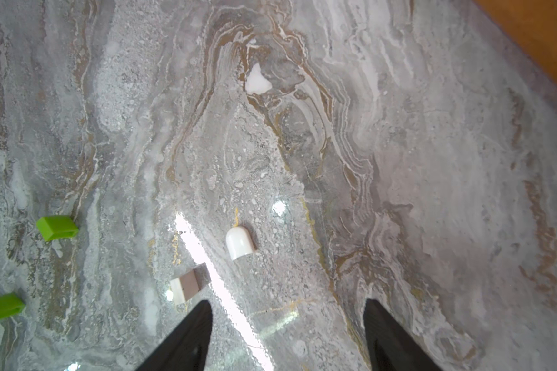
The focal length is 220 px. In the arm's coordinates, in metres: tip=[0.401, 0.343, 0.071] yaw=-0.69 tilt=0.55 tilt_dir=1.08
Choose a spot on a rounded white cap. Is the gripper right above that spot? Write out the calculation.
Rounded white cap: at (239, 242)
Going straight down, the gripper lands at: (296, 274)
Offset right in the image ≈ -0.038 m
Offset up in the image ≈ 0.021 m
Image right, in the arm's axes = (cos(yaw), sin(yaw)) = (cos(-0.69), sin(-0.69)) = (0.771, -0.637)
Image up, in the arm's axes = (-sin(yaw), cos(yaw)) = (0.637, 0.771)
Move = offset right × image right + offset up × image up = -0.038 × (0.771, -0.637) + 0.021 × (0.637, 0.771) = (-0.016, 0.040) m
New position = tip + move = (0.401, 0.343) + (-0.016, 0.040) = (0.385, 0.383) m
Distance to move = √((-0.016)² + 0.040²) = 0.043 m
Lined up (within 0.02 m)? 0.043 ≥ 0.02, so no
